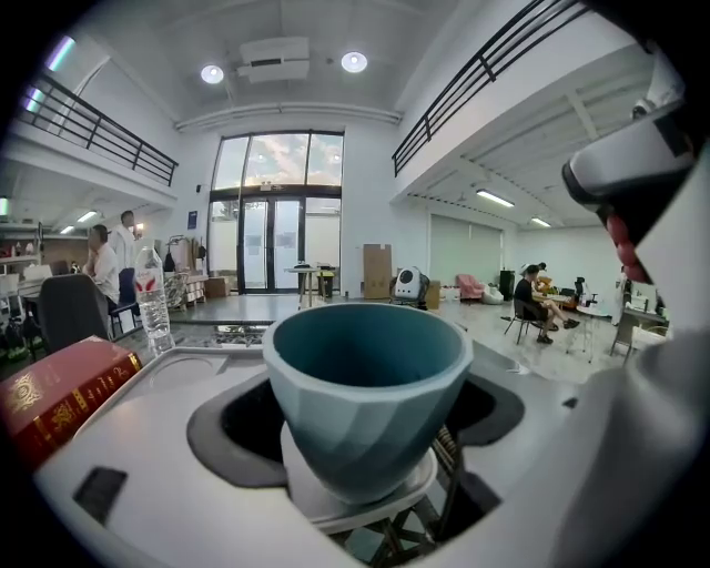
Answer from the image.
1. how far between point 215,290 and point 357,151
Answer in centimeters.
approx. 459.1cm
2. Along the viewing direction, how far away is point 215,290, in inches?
approx. 122.8in
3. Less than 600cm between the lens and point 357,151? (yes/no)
yes
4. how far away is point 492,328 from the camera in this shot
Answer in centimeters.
approx. 243.5cm
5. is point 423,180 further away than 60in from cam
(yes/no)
yes
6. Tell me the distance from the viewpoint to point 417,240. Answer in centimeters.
approx. 398.6cm
